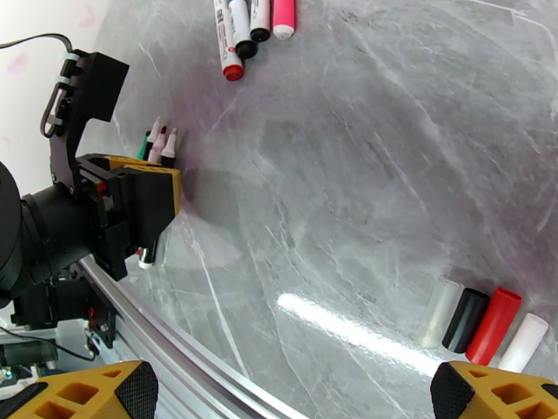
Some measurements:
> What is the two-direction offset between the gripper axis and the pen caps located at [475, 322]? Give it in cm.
Right 8.7 cm and down 2.2 cm.
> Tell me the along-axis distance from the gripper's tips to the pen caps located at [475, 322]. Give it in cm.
Approximately 4.1 cm.
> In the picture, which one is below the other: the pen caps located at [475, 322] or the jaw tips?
The jaw tips.
